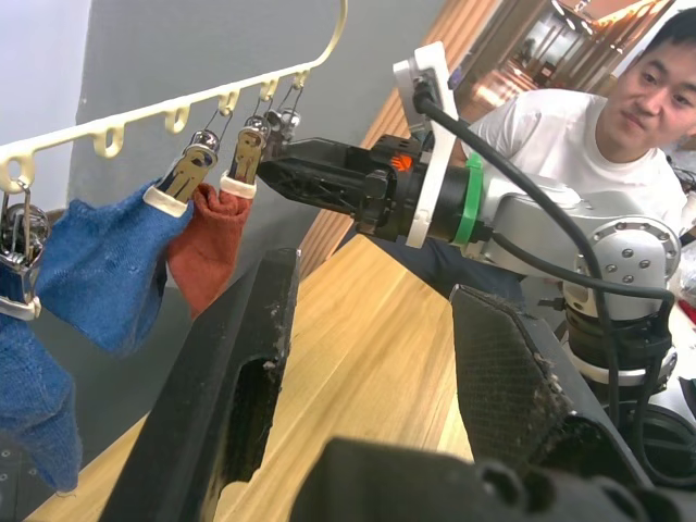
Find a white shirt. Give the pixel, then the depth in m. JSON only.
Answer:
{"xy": [560, 133], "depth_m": 0.908}

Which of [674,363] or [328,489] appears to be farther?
[674,363]

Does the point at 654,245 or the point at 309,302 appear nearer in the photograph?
the point at 654,245

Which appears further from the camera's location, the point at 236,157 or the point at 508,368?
the point at 236,157

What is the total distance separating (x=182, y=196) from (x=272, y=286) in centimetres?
14.4

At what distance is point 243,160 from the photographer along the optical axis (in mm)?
208

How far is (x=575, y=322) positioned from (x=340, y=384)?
27.1 centimetres

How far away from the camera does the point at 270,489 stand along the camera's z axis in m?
0.361

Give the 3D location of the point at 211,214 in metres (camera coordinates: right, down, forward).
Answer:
(-0.068, -0.023, 0.215)

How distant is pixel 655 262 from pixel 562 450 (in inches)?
8.13

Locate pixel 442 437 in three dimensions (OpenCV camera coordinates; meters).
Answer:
(0.105, 0.194, 0.465)

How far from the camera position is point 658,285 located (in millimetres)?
225

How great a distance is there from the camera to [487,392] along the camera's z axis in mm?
80

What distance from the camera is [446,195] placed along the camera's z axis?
23.6cm

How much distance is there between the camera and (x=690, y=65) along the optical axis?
66.3cm

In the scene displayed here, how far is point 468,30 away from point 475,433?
0.533 m

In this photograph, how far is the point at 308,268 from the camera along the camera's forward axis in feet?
2.201

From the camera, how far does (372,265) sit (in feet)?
2.217
